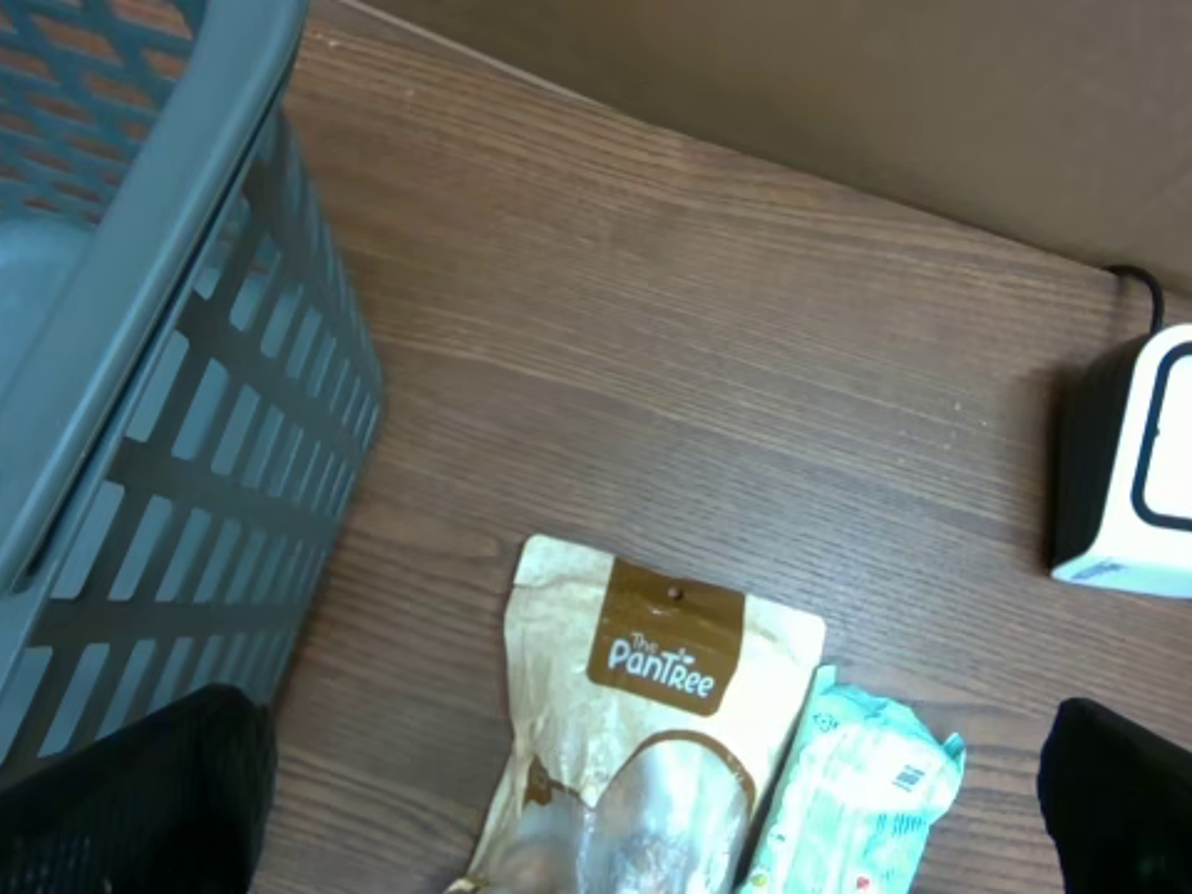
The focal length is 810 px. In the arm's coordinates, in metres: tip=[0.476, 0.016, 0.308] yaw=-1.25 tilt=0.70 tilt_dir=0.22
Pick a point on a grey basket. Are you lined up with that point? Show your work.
Grey basket: pixel (120, 381)
Going straight down, the gripper lands at: (593, 671)
Gap right in the picture ≈ -0.094 m
Gap up in the picture ≈ 0.057 m
Picture right, in the arm's axes = (cos(yaw), sin(yaw)) = (cos(-1.25), sin(-1.25)) = (0.315, -0.949)
Picture up, in the arm's axes = (-sin(yaw), cos(yaw)) = (0.949, 0.315)
Move = gap right * picture right + gap up * picture up = -0.094 * (0.315, -0.949) + 0.057 * (0.949, 0.315) = (0.024, 0.107) m
New position = tip + move = (0.476, 0.016) + (0.024, 0.107) = (0.500, 0.123) m
Length of the move = sqrt(0.024^2 + 0.107^2) = 0.110 m
Lined up (within 0.02 m)? 0.110 >= 0.02, so no
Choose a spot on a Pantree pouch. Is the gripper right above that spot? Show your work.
Pantree pouch: pixel (661, 661)
Going straight down, the gripper lands at: (593, 671)
Gap right in the picture ≈ 0.031 m
Gap up in the picture ≈ 0.004 m
Picture right, in the arm's axes = (cos(yaw), sin(yaw)) = (cos(-1.25), sin(-1.25)) = (0.315, -0.949)
Picture up, in the arm's axes = (-sin(yaw), cos(yaw)) = (0.949, 0.315)
Move = gap right * picture right + gap up * picture up = 0.031 * (0.315, -0.949) + 0.004 * (0.949, 0.315) = (0.014, -0.028) m
New position = tip + move = (0.476, 0.016) + (0.014, -0.028) = (0.490, -0.012) m
Length of the move = sqrt(0.014^2 + (-0.028)^2) = 0.031 m
Lined up (within 0.02 m)? 0.031 >= 0.02, so no
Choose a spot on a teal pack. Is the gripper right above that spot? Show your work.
Teal pack: pixel (872, 778)
Going straight down, the gripper lands at: (593, 671)
Gap right in the picture ≈ 0.132 m
Gap up in the picture ≈ -0.048 m
Picture right, in the arm's axes = (cos(yaw), sin(yaw)) = (cos(-1.25), sin(-1.25)) = (0.315, -0.949)
Picture up, in the arm's axes = (-sin(yaw), cos(yaw)) = (0.949, 0.315)
Move = gap right * picture right + gap up * picture up = 0.132 * (0.315, -0.949) + (-0.048) * (0.949, 0.315) = (-0.004, -0.140) m
New position = tip + move = (0.476, 0.016) + (-0.004, -0.140) = (0.472, -0.124) m
Length of the move = sqrt((-0.004)^2 + (-0.140)^2) = 0.140 m
Lined up (within 0.02 m)? 0.140 >= 0.02, so no
